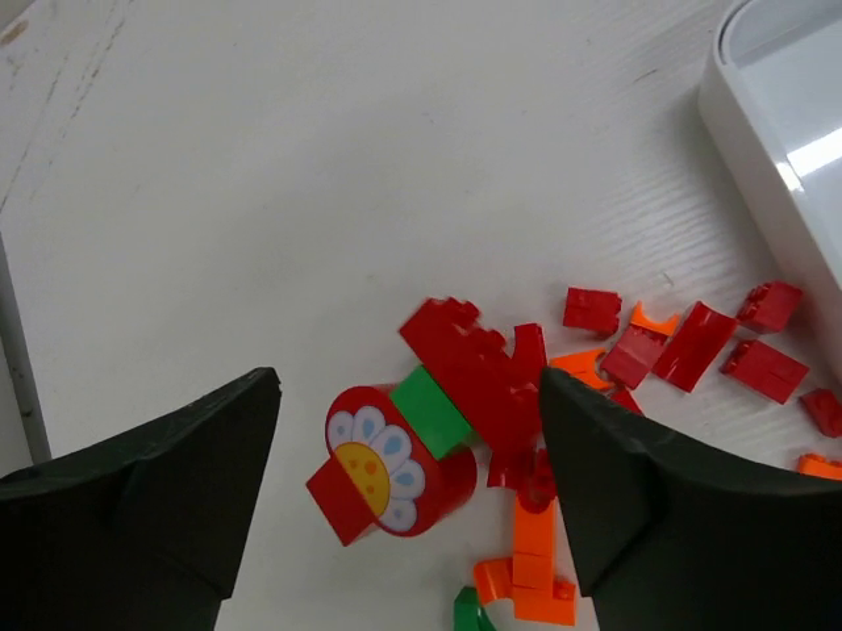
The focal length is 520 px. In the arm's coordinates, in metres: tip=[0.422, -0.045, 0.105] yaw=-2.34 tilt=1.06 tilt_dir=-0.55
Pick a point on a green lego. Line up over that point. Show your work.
Green lego: pixel (422, 401)
Going straight down, the gripper lands at: (451, 381)
Error right in the image ≈ -0.011 m
Error up in the image ≈ -0.008 m
Image right, in the arm's axes = (cos(yaw), sin(yaw)) = (cos(-2.34), sin(-2.34)) = (-0.696, -0.718)
Image up, in the arm's axes = (-sin(yaw), cos(yaw)) = (0.718, -0.696)
Move = error right × image right + error up × image up = -0.011 × (-0.696, -0.718) + (-0.008) × (0.718, -0.696) = (0.002, 0.013) m
New position = tip + move = (0.422, -0.045) + (0.002, 0.013) = (0.424, -0.032) m
Distance to move = √(0.002² + 0.013²) = 0.013 m
Lined up before moving (within 0.02 m)? 0.013 < 0.02, so yes
